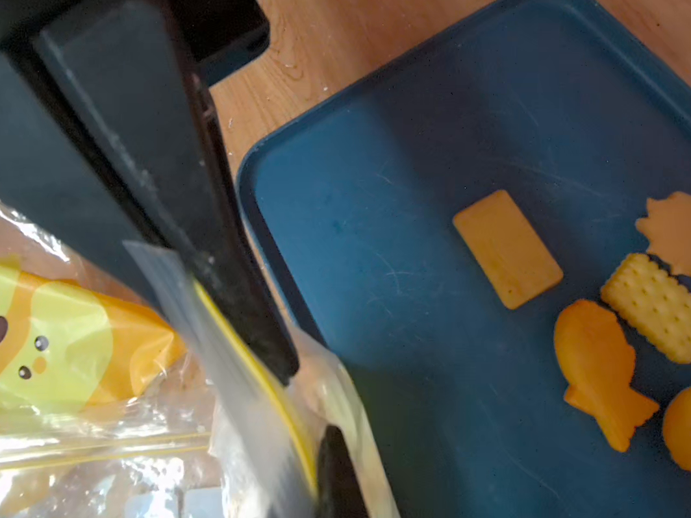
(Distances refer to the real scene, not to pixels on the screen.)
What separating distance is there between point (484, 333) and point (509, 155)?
10.3 centimetres

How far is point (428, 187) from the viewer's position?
270mm

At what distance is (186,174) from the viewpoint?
0.255ft

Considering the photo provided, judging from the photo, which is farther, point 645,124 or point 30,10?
point 645,124

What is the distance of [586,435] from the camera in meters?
0.237

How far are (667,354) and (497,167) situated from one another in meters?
0.123

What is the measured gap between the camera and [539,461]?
23.6 cm

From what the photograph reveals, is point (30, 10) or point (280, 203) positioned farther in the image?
point (280, 203)

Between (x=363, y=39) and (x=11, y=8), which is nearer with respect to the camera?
(x=11, y=8)

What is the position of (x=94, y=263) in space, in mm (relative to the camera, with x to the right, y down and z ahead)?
(-49, 1, 82)

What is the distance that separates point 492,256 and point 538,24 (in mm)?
162

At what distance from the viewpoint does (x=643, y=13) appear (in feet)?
0.981

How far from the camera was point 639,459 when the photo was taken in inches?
9.22

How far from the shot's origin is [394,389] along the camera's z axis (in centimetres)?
24.6

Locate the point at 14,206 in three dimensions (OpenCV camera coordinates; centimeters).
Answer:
(-5.9, -0.9, 7.3)

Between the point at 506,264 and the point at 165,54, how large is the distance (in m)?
0.219

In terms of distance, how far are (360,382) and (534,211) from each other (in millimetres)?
136

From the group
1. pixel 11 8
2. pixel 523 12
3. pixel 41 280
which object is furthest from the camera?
pixel 523 12

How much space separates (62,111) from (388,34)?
0.278m

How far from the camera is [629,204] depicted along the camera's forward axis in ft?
0.860

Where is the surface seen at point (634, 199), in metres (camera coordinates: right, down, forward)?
(0.166, -0.034, 0.263)

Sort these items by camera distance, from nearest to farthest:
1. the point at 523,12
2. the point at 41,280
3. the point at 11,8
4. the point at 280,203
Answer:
the point at 11,8, the point at 41,280, the point at 280,203, the point at 523,12

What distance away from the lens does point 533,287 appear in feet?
0.810
